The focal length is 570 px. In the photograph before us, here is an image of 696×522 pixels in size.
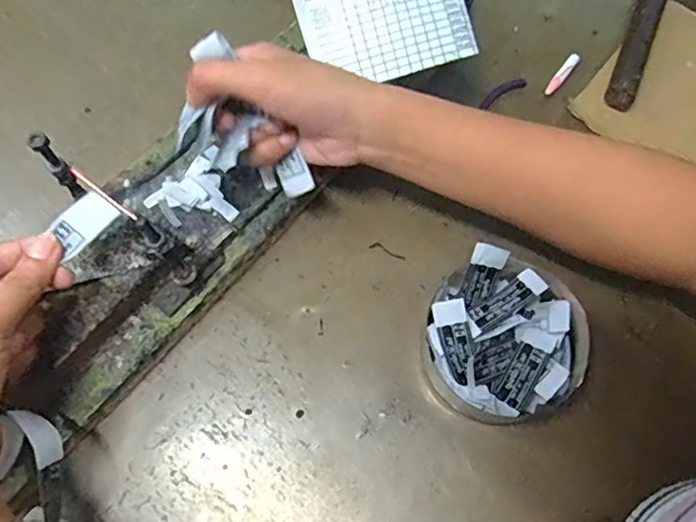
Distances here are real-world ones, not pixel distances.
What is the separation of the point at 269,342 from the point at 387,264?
9.5cm

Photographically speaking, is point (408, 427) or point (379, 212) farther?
point (379, 212)

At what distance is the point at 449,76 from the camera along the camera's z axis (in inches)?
17.54

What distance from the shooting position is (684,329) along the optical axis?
37.1cm

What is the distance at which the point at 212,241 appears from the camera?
380 millimetres

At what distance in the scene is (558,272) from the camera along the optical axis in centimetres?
38.9

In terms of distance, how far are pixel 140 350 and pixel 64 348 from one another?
0.134ft

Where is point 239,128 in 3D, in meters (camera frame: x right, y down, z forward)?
(-0.063, -0.078, 0.341)

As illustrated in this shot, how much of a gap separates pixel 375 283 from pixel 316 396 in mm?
85

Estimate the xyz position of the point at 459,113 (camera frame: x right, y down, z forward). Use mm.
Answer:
(63, -84, 320)

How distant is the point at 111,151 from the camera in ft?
1.417

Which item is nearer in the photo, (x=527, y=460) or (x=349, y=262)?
(x=527, y=460)

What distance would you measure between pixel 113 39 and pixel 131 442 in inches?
12.54

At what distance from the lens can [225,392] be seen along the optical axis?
361mm

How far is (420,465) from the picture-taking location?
34.1 centimetres

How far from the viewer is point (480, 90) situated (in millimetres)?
449

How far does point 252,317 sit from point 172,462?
9.8 cm

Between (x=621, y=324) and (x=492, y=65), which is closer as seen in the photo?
(x=621, y=324)

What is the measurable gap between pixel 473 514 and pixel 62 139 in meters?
0.384

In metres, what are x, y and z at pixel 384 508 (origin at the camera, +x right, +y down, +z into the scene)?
(0.022, 0.146, 0.335)

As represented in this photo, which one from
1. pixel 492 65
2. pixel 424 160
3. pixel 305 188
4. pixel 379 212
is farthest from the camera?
pixel 492 65

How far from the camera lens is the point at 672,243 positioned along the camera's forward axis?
0.962ft

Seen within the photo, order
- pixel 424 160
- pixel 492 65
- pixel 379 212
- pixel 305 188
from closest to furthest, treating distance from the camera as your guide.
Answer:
pixel 424 160 → pixel 305 188 → pixel 379 212 → pixel 492 65
